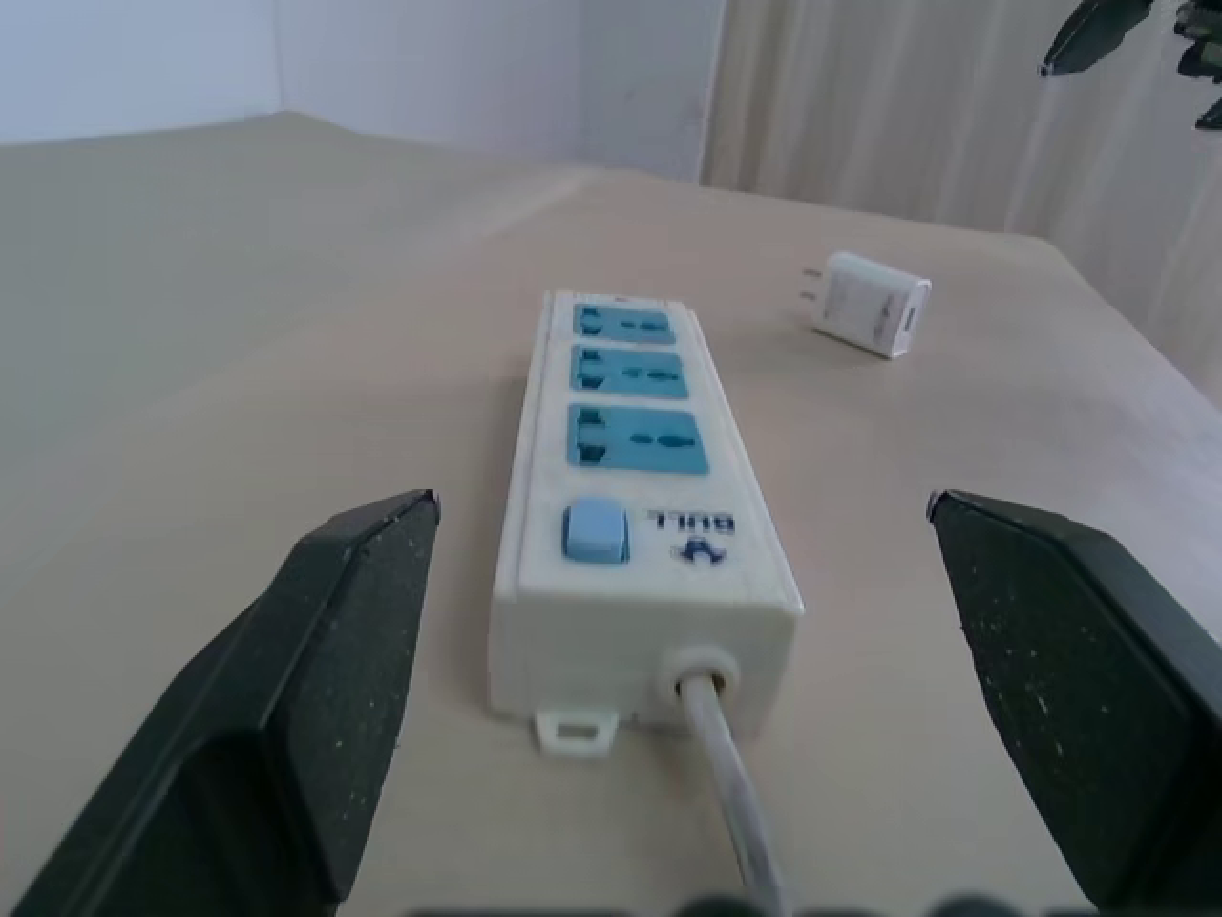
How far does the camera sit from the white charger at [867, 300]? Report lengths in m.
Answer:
Roughly 0.344 m.
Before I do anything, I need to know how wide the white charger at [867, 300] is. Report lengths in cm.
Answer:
Close to 4.6 cm.
